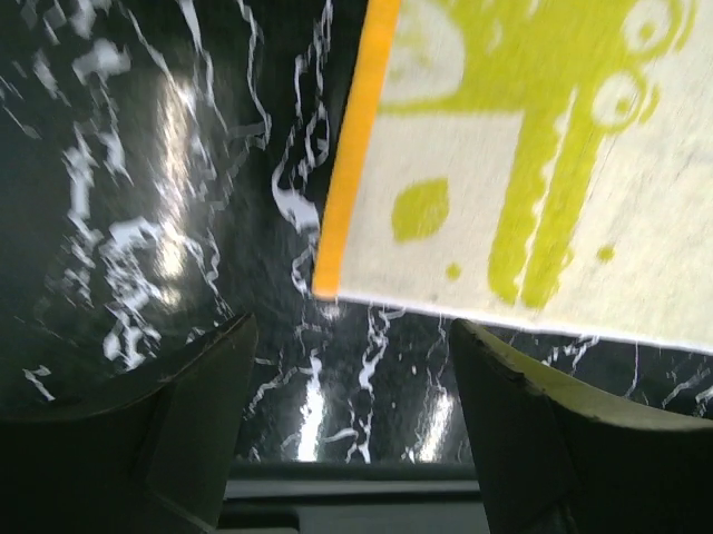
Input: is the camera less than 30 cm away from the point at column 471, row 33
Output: yes
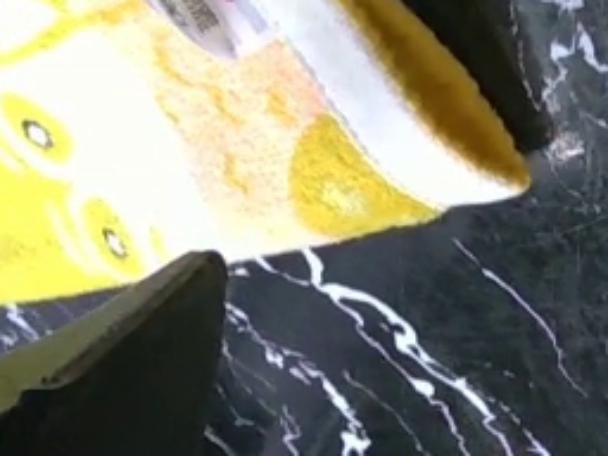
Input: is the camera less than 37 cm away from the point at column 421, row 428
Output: yes
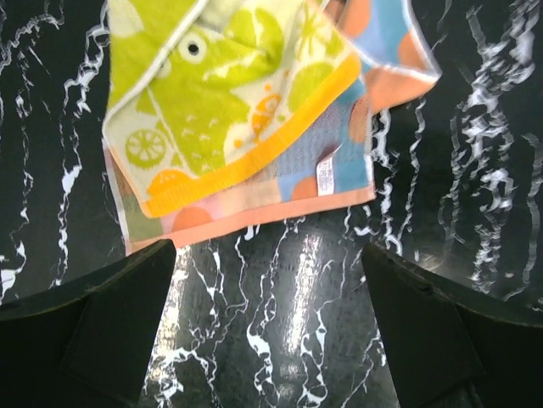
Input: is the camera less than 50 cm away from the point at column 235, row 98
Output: yes
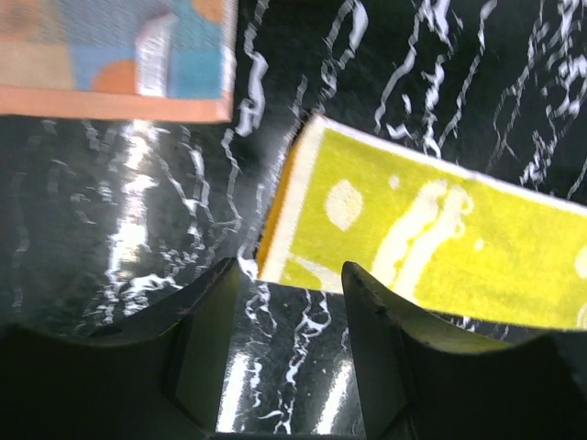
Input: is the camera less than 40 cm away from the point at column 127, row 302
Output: yes
